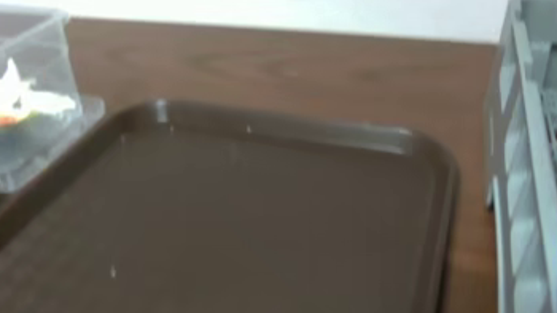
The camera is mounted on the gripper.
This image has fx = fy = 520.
Question: Looking at this photo, what's the depth of point (249, 302) (inches)?
Answer: 11.7 in.

Question: Which has the larger distance to the camera, point (296, 194) or point (220, 15)?
Answer: Point (220, 15).

Question: What depth would a depth sensor at the camera report for point (220, 46) (inches)?
Answer: 23.8 in.

Question: Point (470, 21) and point (159, 189): which is further from the camera?
Answer: Point (470, 21).

Question: How far do you reckon point (249, 302) is from point (220, 46) (inches)?
Answer: 14.8 in.

Question: Looking at this photo, what's the depth of point (31, 18) (inches)?
Answer: 18.2 in.

